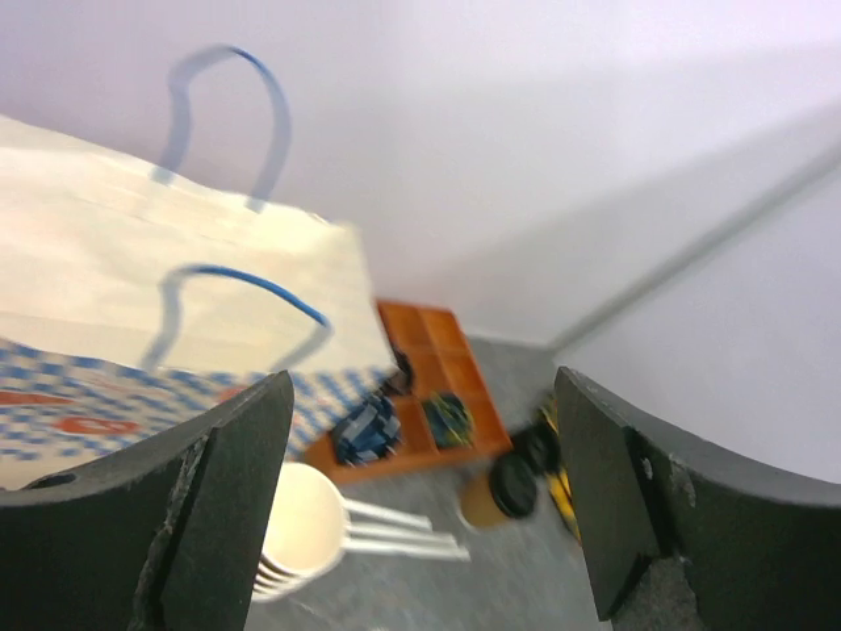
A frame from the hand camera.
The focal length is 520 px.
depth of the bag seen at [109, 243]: 370 millimetres
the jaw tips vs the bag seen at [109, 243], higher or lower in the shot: Lower
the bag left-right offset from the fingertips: Left 228 millimetres
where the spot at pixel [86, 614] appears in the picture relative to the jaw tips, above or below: Below
